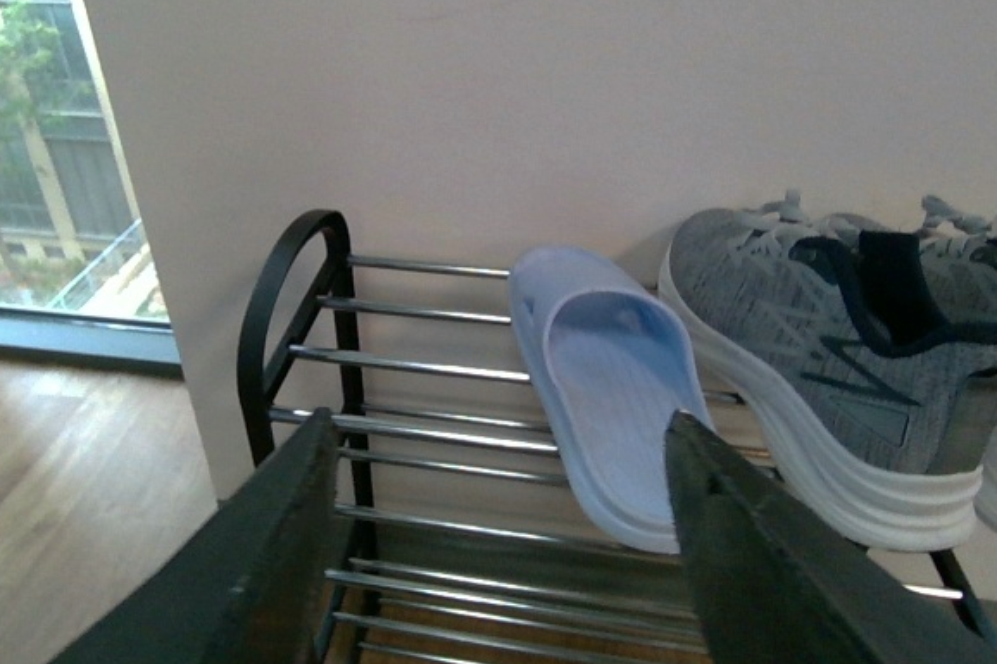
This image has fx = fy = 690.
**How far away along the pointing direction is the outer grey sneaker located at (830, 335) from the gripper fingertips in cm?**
20.1

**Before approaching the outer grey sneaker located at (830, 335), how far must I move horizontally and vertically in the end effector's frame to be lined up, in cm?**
18.1 right and 12.4 down

